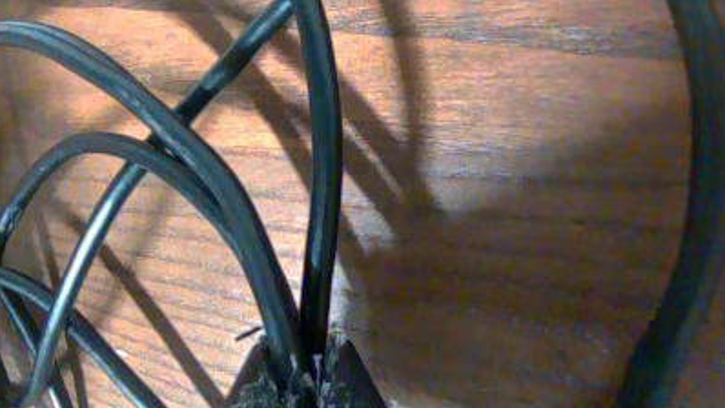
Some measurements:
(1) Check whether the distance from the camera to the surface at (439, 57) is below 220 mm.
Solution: yep
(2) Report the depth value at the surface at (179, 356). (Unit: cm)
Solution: 13.1 cm or so.
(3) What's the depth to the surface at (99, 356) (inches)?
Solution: Somewhere near 5.4 in.
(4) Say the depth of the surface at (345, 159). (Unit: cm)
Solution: Its depth is about 10.6 cm.
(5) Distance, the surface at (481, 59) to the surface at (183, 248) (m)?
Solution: Straight line: 0.075 m.
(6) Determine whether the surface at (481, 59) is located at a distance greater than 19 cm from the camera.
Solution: nope
